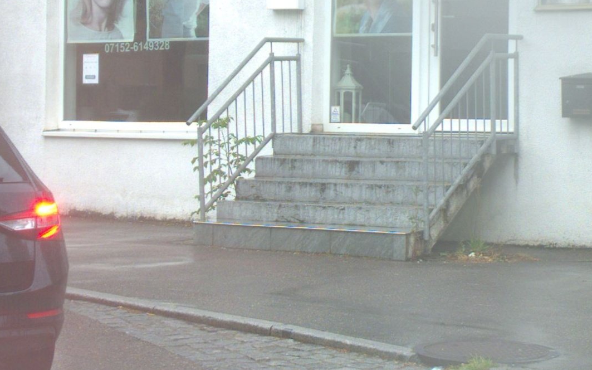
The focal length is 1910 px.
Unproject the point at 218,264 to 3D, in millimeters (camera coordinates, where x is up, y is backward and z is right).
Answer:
(-669, -16171, -659)

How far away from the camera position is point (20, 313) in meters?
8.28

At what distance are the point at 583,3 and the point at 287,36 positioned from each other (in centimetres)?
312

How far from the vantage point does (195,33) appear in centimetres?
1877

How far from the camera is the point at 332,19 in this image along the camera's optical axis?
1765 cm

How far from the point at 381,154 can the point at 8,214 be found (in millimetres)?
8530

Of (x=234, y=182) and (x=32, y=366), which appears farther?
(x=234, y=182)

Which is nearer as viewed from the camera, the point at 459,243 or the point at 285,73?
the point at 459,243

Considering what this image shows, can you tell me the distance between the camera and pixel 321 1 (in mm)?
17624

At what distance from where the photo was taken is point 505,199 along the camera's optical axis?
54.1 ft

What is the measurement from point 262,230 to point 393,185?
119cm

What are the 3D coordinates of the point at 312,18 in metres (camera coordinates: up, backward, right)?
(1.54, -17.65, 0.15)

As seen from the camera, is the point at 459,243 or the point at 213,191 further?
the point at 213,191

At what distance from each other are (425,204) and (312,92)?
99.0 inches

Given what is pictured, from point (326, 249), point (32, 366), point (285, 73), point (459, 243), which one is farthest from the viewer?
point (285, 73)

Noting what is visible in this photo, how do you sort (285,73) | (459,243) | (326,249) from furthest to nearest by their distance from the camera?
(285,73)
(459,243)
(326,249)

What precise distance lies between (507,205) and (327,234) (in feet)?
6.12

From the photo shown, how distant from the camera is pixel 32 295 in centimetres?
831

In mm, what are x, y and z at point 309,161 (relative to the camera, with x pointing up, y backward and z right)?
(201, -16680, 120)

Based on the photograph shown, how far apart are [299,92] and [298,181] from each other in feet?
4.54

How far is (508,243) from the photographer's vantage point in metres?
16.5

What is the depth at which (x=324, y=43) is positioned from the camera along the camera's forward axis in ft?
57.8

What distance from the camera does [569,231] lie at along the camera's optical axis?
1616cm
